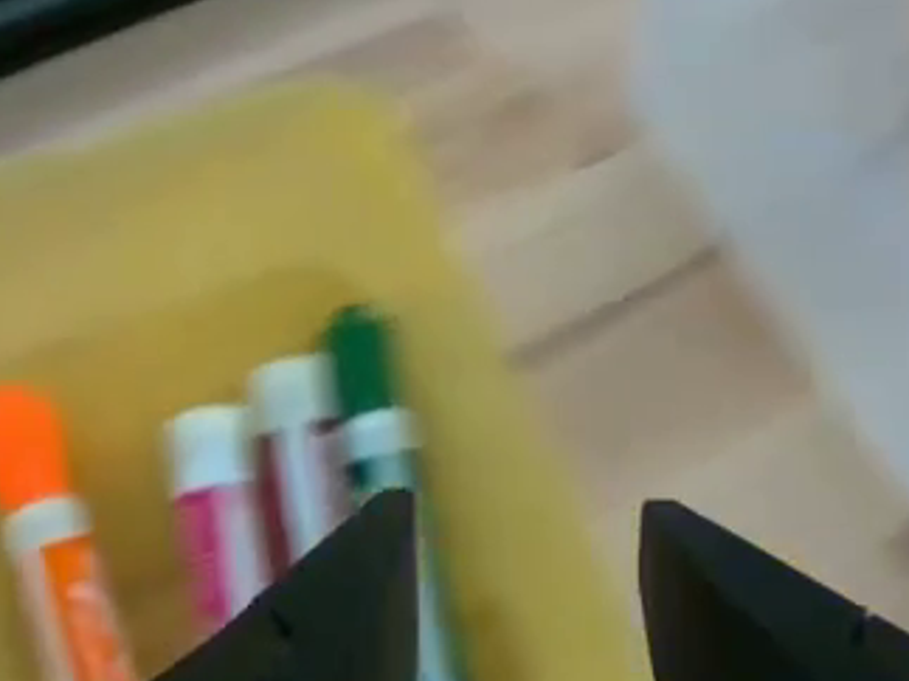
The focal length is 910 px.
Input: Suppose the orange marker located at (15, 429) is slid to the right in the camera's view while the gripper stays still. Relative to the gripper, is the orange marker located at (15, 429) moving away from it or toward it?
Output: toward it
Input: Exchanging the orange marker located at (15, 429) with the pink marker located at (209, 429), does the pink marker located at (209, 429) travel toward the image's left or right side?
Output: left
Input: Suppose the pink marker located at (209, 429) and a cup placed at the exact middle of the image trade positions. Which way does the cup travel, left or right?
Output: left
